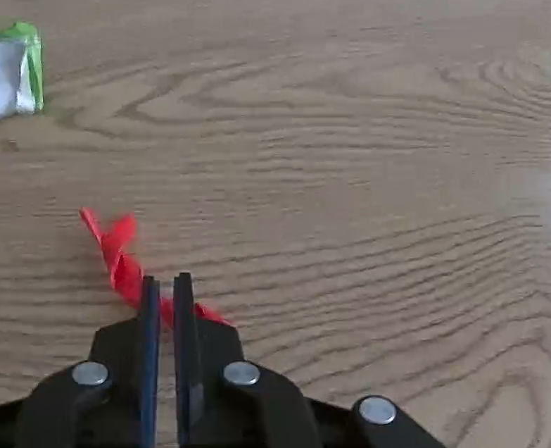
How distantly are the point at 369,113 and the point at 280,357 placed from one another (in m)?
0.129

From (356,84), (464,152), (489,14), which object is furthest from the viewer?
(489,14)

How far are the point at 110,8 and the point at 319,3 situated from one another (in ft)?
0.497

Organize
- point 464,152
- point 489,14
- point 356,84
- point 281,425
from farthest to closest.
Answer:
point 489,14, point 356,84, point 464,152, point 281,425

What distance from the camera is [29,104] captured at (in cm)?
19.6

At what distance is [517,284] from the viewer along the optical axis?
16.9cm

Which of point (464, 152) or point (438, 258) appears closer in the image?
point (438, 258)

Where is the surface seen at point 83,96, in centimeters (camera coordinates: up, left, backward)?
(7.2, 10.7, -22.0)

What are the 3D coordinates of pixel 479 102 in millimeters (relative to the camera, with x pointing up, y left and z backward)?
(64, -121, -222)

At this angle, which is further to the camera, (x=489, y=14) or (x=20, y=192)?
(x=489, y=14)

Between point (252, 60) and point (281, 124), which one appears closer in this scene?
point (281, 124)

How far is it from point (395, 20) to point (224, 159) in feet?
0.528

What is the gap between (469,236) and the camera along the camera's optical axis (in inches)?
7.11

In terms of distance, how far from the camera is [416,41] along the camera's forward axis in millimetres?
249

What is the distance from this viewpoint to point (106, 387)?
71 mm

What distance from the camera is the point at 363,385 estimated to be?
0.489 feet

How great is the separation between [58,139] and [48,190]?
0.109 ft

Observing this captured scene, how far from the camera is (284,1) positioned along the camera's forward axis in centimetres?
26.7

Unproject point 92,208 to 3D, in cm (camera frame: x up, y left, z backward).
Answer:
(0.6, 8.2, -18.3)

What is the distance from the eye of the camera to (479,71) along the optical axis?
236mm

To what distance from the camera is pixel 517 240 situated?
0.180 metres

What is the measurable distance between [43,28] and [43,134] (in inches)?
4.59

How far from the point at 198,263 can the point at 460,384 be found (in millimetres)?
117
